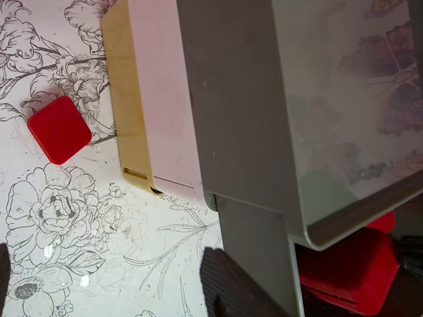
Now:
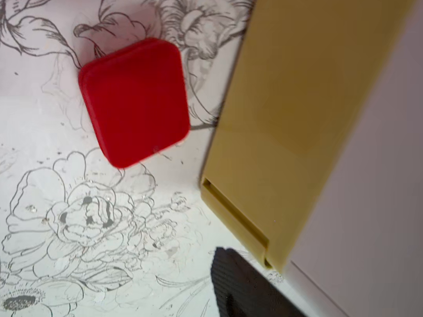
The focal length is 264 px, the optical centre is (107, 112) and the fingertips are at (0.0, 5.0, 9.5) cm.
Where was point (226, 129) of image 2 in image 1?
[124, 135]
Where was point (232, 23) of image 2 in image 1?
[101, 80]
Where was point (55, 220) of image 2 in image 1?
[36, 216]
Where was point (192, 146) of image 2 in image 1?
[107, 150]
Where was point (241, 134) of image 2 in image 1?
[135, 136]
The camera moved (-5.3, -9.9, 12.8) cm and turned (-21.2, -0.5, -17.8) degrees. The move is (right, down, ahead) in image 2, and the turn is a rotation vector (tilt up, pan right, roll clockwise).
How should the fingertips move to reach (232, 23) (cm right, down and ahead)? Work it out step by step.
In image 1: (101, 80)
Lens distortion: small
With the camera's turn undone = (101, 80) rotated by (21.2, 0.5, 17.8) degrees = (131, -27)
Parallax in x = 131 - 232 = -101 px
Pixels from centre = 131 - 107 = 24 px
Depth = (focal length × move right - pixels from centre × move ahead) / parallax = (264 × (-5.3) - 24 × 12.8) / (-101) = (-1399.2 - 307.2) / (-101) = -1706.4 / (-101) = 16.9 cm
Right of the camera ≈ 8.1 cm
Down from the camera ≈ -5.4 cm
Offset = (right, down, depth) - fingertips = (8.1, -5.4, 16.9) - (0.0, 5.0, 9.5) = (8.1, -10.4, 7.4) cm
Would the fingertips close on that exact spot? no
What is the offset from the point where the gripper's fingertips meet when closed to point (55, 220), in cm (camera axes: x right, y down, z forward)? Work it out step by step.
In image 1: (36, 216)
Lens distortion: small
With the camera's turn undone = (36, 216) rotated by (21.2, 0.5, 17.8) degrees = (30, 91)
Parallax in y = 91 - 220 = -129 px
Pixels from centre = 91 - 112 = -21 px
Depth = (focal length × move down - pixels from centre × move ahead) / parallax = (264 × (-9.9) - (-21) × 12.8) / (-129) = (-2613.6 - (-268.8)) / (-129) = -2344.8 / (-129) = 18.2 cm
Right of the camera ≈ -3.6 cm
Down from the camera ≈ 6.9 cm
Offset = (right, down, depth) - fingertips = (-3.6, 6.9, 18.2) - (0.0, 5.0, 9.5) = (-3.6, 1.9, 8.7) cm
Would the fingertips close on that exact spot? no
